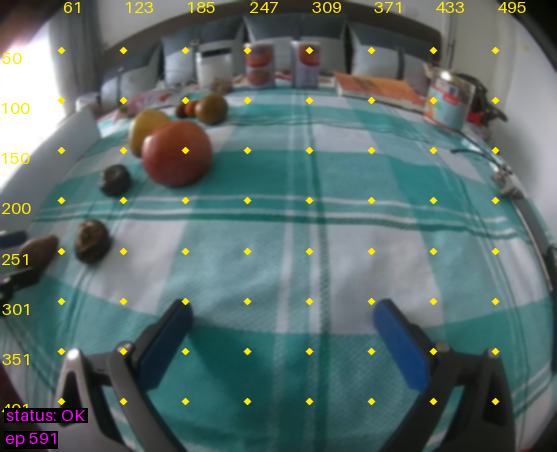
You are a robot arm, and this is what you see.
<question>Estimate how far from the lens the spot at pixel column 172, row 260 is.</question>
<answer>Approx. 13.0 centimetres</answer>
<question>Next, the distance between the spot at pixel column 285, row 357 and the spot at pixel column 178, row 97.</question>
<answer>Approx. 56.5 centimetres</answer>
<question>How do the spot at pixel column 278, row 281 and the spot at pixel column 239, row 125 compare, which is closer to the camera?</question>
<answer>The spot at pixel column 278, row 281</answer>
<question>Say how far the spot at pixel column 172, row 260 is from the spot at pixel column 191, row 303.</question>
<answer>Approx. 3.6 centimetres</answer>
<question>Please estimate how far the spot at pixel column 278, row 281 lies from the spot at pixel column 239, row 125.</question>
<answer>Approx. 22.9 centimetres</answer>
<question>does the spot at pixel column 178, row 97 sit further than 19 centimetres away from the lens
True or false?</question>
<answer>True</answer>
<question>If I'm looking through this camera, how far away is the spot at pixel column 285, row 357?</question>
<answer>Approx. 9.4 centimetres</answer>
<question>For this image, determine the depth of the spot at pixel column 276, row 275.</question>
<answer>Approx. 12.3 centimetres</answer>
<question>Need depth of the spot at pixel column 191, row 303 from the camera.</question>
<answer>Approx. 11.2 centimetres</answer>
